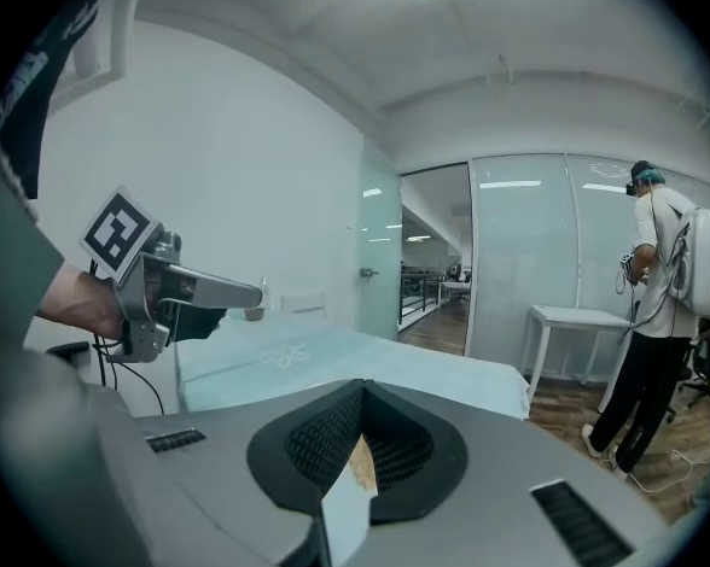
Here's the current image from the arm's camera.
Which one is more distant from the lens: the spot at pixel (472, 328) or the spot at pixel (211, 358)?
The spot at pixel (472, 328)
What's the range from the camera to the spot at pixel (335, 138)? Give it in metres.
1.34 metres
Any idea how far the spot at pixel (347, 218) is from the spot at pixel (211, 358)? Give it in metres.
1.37 metres
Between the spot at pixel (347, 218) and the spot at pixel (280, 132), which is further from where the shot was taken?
The spot at pixel (347, 218)
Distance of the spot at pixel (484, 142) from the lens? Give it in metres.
1.47 metres
